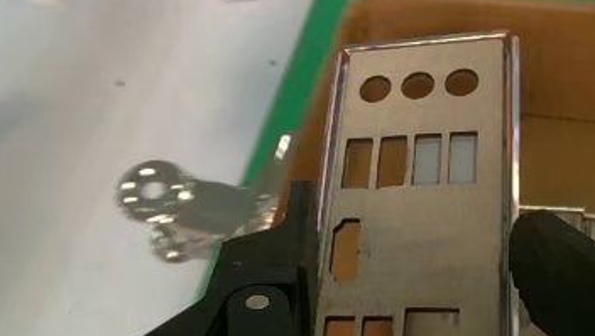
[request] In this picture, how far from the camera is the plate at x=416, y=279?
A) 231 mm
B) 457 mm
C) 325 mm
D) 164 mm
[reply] D)
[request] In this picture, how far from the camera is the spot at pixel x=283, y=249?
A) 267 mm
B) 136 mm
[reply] B)
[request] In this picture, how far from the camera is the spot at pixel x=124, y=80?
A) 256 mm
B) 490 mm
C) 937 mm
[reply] B)
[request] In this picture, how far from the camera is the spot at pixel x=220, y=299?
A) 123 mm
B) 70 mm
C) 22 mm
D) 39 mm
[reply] A)
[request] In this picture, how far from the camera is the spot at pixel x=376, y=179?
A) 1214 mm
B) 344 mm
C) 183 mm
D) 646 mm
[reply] C)
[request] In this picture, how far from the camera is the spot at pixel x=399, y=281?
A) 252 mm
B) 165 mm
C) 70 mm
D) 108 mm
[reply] B)
